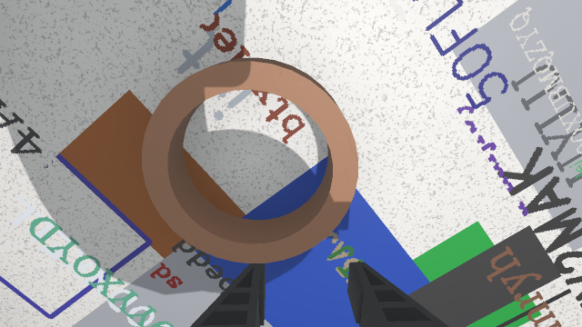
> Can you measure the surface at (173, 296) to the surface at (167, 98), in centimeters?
Somewhere around 13.0cm.
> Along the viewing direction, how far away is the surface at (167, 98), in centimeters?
Roughly 14.9cm from the viewpoint.
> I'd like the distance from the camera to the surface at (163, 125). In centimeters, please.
About 15.4cm.
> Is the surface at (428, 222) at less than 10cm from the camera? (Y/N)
N
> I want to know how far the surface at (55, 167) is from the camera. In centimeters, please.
Its depth is about 18.7cm.
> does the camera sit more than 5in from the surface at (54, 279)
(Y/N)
Y
